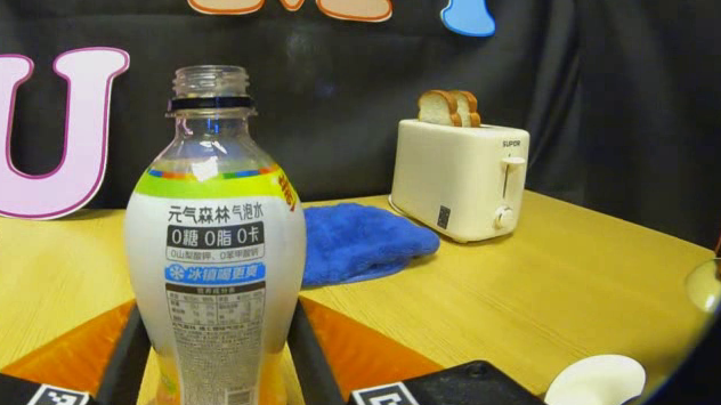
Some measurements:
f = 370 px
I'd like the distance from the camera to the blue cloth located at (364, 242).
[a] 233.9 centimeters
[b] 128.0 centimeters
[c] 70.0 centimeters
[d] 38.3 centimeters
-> d
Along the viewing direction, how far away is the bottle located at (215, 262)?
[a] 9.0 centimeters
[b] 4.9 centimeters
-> a
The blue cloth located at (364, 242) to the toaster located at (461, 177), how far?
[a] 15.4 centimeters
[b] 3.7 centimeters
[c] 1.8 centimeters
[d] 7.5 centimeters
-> a
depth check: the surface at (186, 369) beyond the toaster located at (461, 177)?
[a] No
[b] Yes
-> a
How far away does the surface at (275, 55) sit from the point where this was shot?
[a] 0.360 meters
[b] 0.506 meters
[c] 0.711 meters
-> b
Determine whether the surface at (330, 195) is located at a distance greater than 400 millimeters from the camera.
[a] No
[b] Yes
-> b
